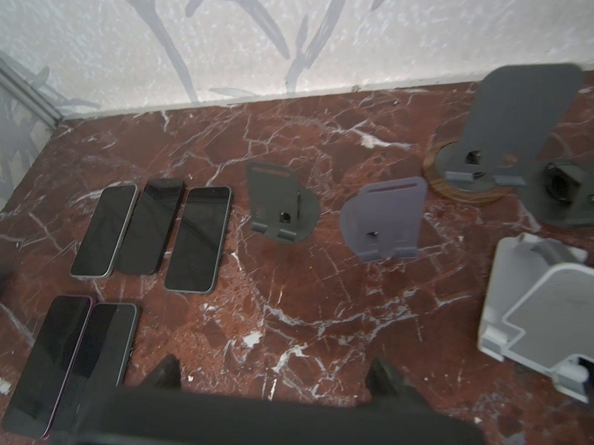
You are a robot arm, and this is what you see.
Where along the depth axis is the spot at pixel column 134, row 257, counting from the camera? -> 34 cm
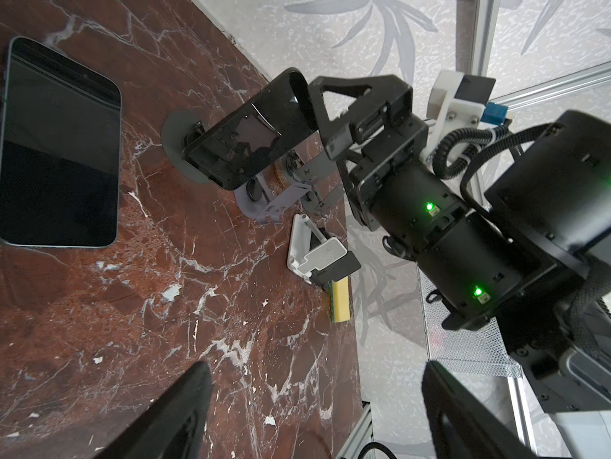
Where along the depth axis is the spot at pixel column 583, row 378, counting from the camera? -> 14 cm
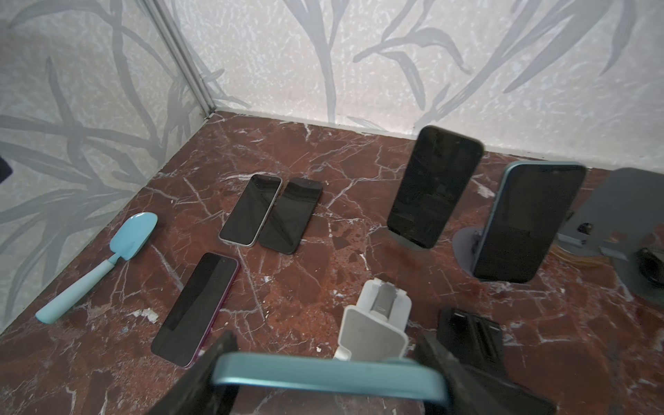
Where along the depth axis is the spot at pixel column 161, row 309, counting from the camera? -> 36 cm
